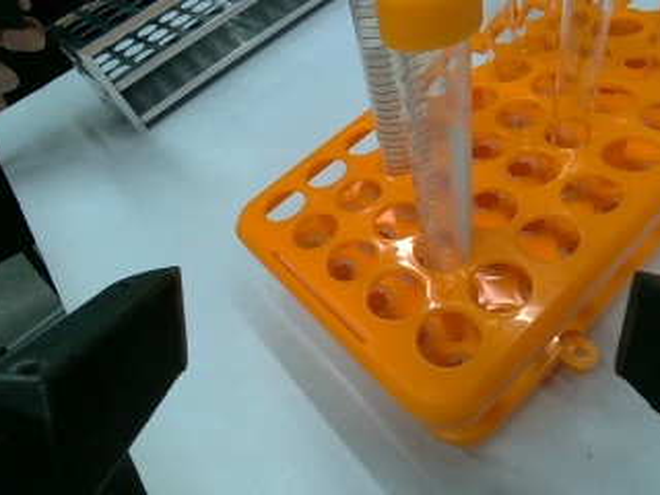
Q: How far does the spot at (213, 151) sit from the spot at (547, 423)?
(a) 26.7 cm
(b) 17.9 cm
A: (a)
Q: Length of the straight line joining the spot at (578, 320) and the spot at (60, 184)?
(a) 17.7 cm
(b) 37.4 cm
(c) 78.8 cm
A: (b)
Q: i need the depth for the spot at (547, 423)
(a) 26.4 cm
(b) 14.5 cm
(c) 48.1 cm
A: (b)
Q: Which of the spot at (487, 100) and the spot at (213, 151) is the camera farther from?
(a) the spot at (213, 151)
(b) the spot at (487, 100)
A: (a)
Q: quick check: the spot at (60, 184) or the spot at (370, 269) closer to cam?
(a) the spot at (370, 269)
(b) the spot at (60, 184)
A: (a)
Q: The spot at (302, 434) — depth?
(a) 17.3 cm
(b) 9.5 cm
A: (a)
